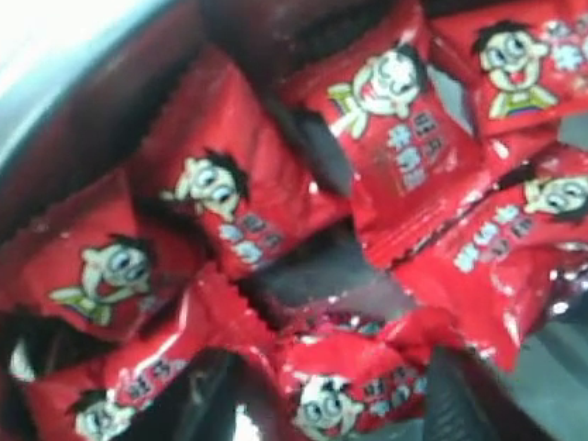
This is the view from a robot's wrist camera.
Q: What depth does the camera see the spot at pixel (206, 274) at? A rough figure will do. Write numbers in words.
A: One hundred thirty-one millimetres.
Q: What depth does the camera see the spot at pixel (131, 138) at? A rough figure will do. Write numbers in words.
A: One hundred fourteen millimetres.
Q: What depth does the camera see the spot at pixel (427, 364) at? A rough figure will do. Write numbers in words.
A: One hundred eighteen millimetres.
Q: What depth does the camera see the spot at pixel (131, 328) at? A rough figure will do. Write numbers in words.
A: One hundred twenty-five millimetres.
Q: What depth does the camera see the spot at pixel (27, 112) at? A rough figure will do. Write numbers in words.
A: Ninety-seven millimetres.
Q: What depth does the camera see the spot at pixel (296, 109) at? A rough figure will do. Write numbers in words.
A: One hundred twenty-two millimetres.
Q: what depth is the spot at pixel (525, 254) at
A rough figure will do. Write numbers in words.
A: One hundred fifteen millimetres.
